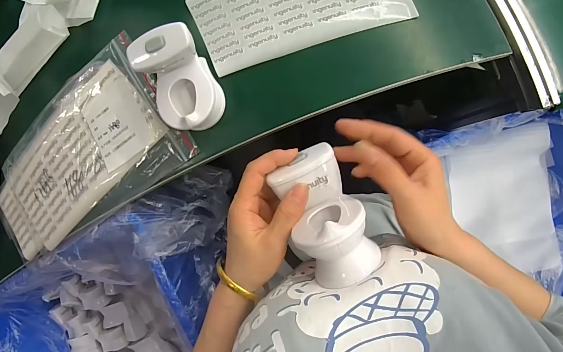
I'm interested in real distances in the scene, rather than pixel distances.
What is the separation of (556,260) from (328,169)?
0.919 m

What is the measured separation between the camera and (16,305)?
1.784 ft

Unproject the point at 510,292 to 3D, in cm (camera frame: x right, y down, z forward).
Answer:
(23.4, 10.2, 26.7)

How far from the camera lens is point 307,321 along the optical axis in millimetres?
236

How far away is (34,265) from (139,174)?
0.879ft

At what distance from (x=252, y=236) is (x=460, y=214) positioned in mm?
807

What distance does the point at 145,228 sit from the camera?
40.9 cm

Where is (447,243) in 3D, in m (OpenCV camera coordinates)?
(0.148, 0.053, 0.269)

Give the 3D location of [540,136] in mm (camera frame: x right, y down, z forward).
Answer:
(770, -167, 792)

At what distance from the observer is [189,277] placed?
0.449 metres

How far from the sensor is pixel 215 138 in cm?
39.1

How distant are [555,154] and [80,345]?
4.709 ft

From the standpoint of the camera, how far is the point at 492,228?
0.869 metres

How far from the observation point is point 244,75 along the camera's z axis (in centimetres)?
39.1

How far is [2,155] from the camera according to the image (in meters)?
0.403

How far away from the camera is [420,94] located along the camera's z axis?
1.119 metres
